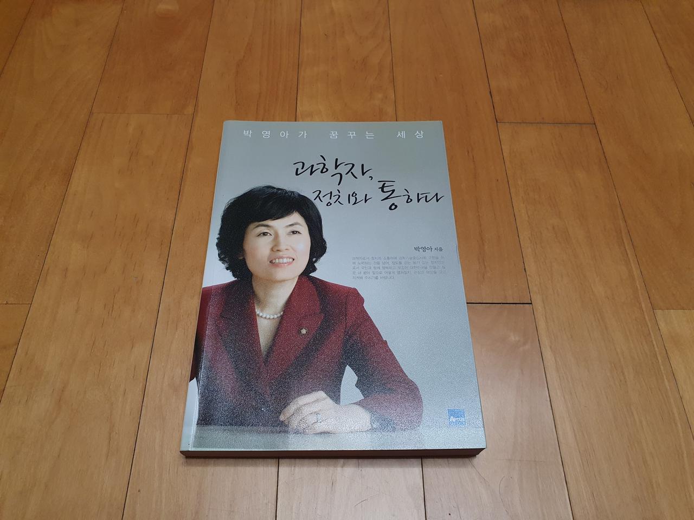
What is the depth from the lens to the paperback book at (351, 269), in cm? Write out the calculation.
Opposite edges: (332, 122), (332, 455)
Real size parallel to the image plane ≈ 20.5 cm
Size in the image = 455 - 122 = 333 px
Focal length ≈ 520 px
Depth = focal length × real size / size in the image = 520 × 20.5 / 333 = 32.0 cm
